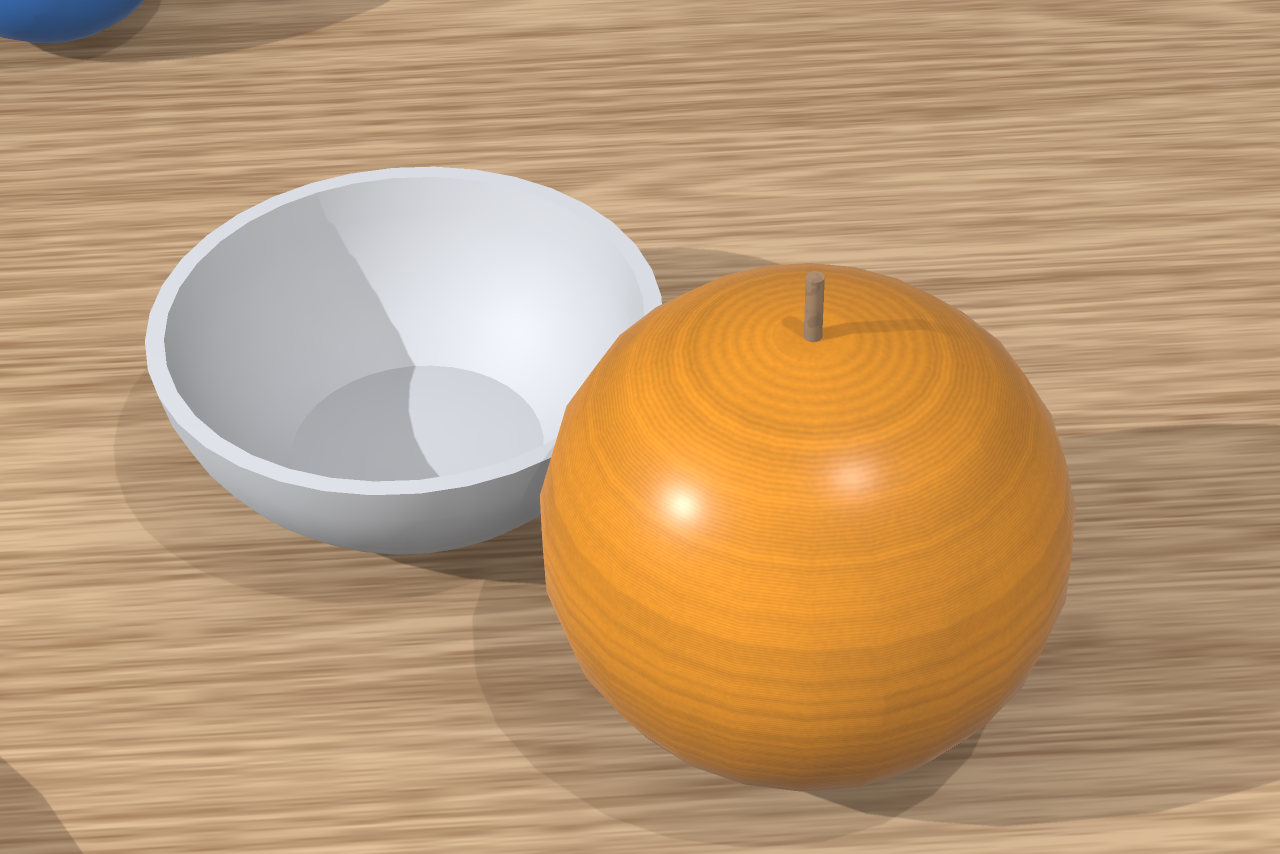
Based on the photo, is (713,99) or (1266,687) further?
(713,99)

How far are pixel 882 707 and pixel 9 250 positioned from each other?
0.22 metres

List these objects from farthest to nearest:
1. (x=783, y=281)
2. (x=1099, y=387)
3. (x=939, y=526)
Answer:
(x=1099, y=387) > (x=783, y=281) > (x=939, y=526)

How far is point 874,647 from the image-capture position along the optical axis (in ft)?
1.09

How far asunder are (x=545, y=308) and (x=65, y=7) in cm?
13.2

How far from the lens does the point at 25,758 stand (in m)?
0.38

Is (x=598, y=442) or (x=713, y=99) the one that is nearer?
(x=598, y=442)

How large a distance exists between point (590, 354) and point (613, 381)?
0.08 m

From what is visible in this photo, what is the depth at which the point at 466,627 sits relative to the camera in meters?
0.40

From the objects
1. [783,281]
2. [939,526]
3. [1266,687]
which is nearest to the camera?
[939,526]

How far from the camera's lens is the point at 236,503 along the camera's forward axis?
0.42 metres

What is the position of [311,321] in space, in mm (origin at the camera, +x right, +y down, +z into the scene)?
(-57, -18, 440)

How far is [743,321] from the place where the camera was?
1.142 ft

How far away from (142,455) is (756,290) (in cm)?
13.0

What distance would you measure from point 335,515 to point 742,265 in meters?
0.12

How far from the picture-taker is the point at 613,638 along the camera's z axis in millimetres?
345

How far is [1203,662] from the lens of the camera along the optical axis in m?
0.39

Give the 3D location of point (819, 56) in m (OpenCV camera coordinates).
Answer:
(0.037, -0.076, 0.521)

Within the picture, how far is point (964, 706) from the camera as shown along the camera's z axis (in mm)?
345

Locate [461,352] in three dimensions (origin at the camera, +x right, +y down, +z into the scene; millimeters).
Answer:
(-31, -13, 443)

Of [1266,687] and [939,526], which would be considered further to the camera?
[1266,687]

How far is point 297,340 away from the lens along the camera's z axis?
1.437 feet

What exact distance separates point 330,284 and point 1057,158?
0.15 metres
